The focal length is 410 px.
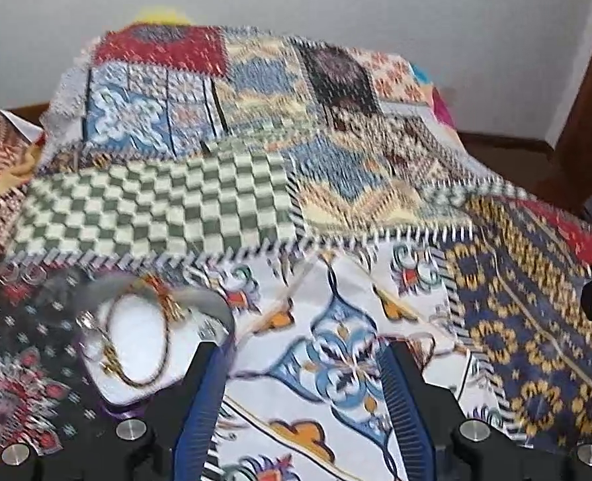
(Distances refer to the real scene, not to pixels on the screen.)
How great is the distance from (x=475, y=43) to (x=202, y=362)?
1.925 m

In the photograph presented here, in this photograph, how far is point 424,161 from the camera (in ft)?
2.126

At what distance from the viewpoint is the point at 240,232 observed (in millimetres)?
315

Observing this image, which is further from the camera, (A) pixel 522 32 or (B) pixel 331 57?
(A) pixel 522 32

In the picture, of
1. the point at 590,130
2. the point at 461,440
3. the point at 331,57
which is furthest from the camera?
the point at 590,130

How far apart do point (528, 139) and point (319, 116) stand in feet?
6.442

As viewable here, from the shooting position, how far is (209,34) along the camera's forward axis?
0.710m

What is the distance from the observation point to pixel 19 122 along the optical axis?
0.737 metres

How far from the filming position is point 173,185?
1.131 ft

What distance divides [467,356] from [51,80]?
156.9 cm

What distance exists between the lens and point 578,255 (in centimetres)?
31.9

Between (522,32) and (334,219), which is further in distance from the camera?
(522,32)

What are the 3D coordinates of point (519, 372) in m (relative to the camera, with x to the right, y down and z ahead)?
(0.167, 0.098, 0.260)

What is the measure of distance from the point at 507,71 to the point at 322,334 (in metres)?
1.985

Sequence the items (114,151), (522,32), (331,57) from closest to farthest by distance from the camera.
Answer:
(114,151) < (331,57) < (522,32)

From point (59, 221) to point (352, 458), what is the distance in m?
0.277

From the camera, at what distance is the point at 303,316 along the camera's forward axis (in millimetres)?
281

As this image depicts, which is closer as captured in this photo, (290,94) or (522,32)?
(290,94)

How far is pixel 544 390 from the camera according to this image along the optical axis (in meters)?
0.237

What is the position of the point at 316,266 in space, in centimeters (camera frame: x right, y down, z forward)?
(1.5, 1.9, 29.5)

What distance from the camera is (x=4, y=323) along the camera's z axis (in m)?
0.225

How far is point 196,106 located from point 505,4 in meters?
1.634

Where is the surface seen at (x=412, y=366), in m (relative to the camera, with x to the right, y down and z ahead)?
(0.031, 0.034, 0.102)
